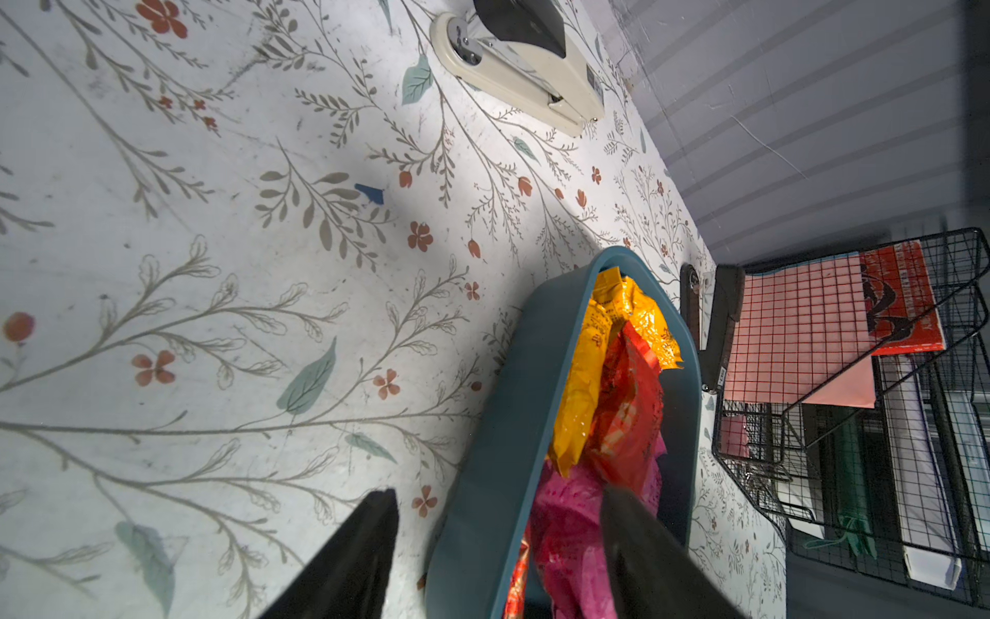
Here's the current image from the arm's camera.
The sideways correction needed to align the end effector with the red bag at (627,422) is 2.8 inches to the right.
Judging by eye, the red bag at (627,422) is 7.3 inches from the camera.
